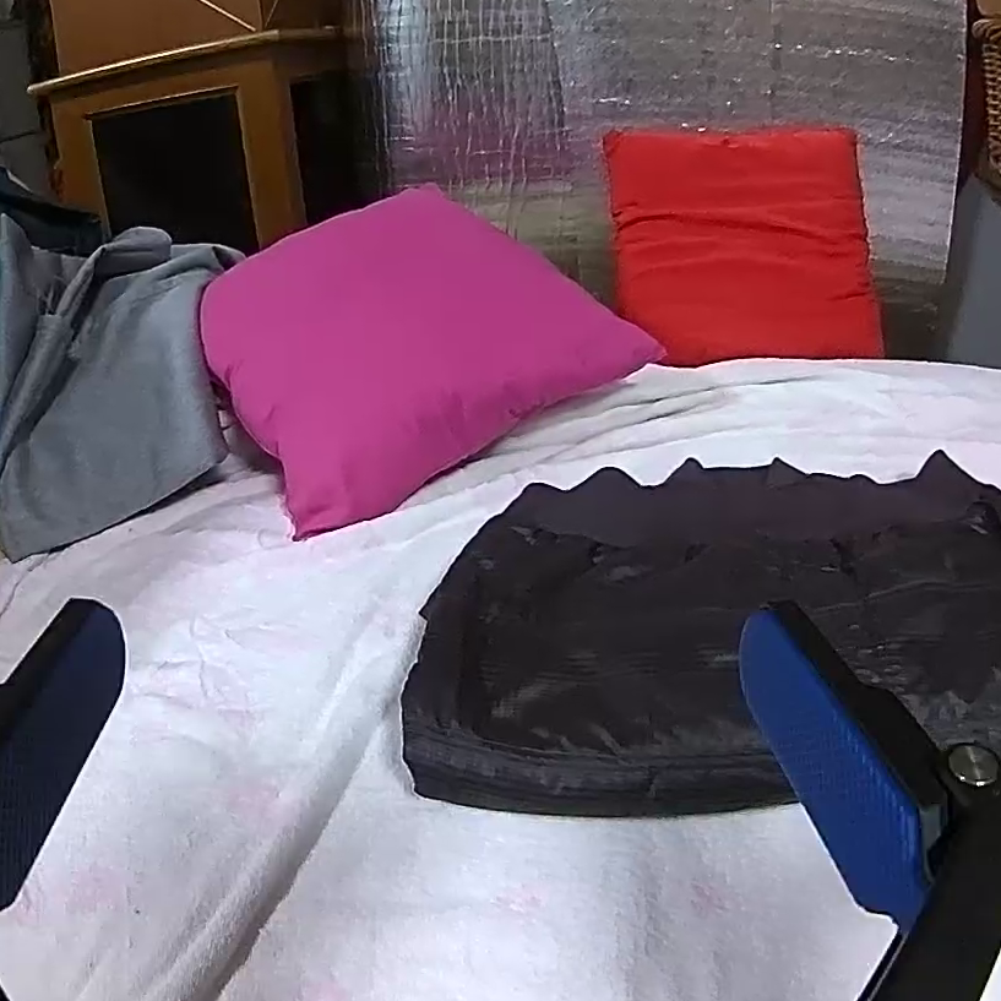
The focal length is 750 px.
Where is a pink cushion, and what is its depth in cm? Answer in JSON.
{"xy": [389, 339], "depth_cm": 72.4}
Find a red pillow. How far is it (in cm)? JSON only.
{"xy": [743, 234], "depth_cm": 101.0}
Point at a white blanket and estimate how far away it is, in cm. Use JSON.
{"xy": [245, 892], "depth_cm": 35.4}
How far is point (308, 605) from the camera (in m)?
0.587
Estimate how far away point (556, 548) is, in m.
0.559
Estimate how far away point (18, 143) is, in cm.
437.6
